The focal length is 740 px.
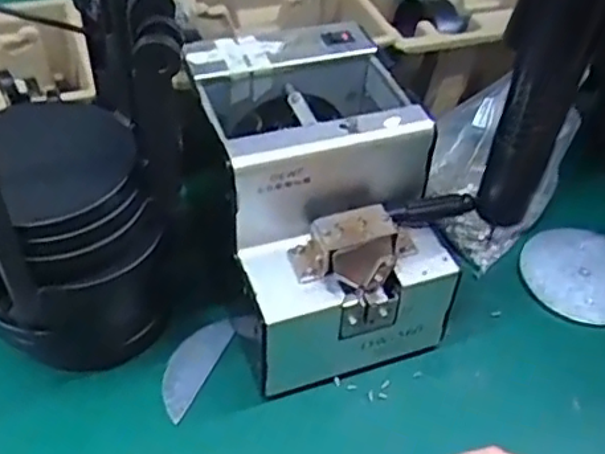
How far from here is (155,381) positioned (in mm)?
465

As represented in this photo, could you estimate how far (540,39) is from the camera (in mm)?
479

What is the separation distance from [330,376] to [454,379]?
8.4cm

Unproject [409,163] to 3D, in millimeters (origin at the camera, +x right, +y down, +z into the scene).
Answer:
(64, -38, 442)

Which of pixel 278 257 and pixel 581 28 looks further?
pixel 581 28

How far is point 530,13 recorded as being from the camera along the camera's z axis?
439mm

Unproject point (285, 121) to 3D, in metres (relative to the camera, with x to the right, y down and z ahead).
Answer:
(-0.011, -0.070, 0.489)

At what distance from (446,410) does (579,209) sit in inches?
8.86

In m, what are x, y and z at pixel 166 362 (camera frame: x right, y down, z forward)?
(-0.086, 0.085, 0.473)

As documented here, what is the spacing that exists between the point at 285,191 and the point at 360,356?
11.9cm

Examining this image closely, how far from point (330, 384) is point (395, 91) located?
0.625ft

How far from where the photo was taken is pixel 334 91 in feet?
1.608

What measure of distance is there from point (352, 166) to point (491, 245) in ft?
0.570

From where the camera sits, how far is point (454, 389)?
47.9 cm

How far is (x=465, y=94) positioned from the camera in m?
0.643

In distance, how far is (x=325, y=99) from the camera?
1.625 ft

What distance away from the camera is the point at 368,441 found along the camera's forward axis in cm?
45.8

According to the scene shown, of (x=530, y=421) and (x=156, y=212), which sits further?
(x=530, y=421)

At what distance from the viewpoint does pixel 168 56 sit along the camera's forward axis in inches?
13.69

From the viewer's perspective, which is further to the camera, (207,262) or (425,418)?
(207,262)

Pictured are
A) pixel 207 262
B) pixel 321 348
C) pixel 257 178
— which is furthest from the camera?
pixel 207 262

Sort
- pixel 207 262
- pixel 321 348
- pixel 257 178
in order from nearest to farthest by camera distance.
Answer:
pixel 257 178
pixel 321 348
pixel 207 262

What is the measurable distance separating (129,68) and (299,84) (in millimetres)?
119
